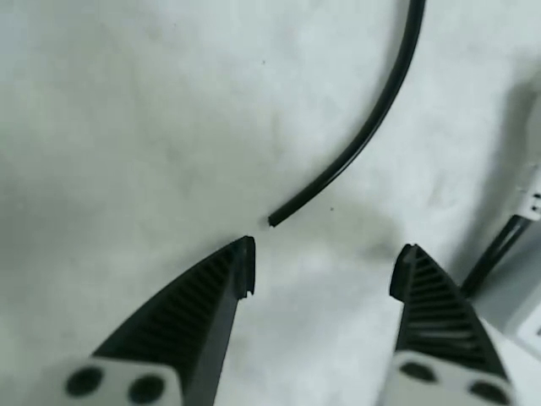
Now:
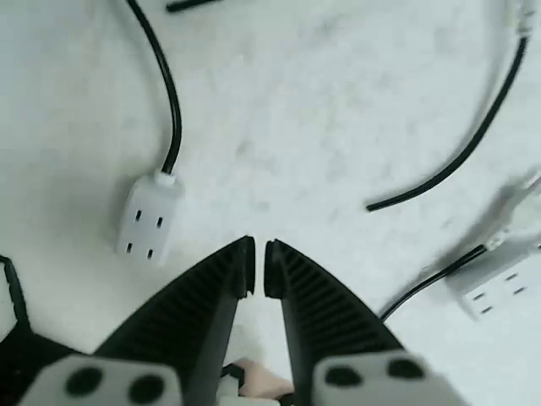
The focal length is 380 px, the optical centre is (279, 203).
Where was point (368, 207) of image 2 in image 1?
[270, 219]
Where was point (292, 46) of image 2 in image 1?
out of view
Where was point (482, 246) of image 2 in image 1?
[517, 217]
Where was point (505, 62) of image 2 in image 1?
out of view
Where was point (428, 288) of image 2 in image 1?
hidden
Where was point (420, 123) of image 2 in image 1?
[298, 26]
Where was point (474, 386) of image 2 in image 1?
out of view
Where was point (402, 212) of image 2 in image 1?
[340, 203]
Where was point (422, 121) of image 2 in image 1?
[299, 20]
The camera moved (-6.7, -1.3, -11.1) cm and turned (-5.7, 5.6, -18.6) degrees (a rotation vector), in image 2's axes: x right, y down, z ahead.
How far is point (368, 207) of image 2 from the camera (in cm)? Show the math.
Same point in image 1: (270, 219)
Lens distortion: small
Corrected for the turn = (270, 219) rotated by (5.7, -5.6, 18.6) degrees = (235, 172)
Shift in x = 235 - 368 = -133 px
Pixels from centre = 235 - 279 = -44 px
Depth = (focal length · move right - pixels from centre · move ahead) / shift = (380 · (-6.7) - (-44) · (-11.1)) / (-133) = (-2546 - 488.4) / (-133) = -3034.4 / (-133) = 22.8 cm
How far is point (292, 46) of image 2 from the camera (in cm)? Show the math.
Same point in image 1: out of view, so can't triangulate
Estimated depth ≈ 20.4 cm
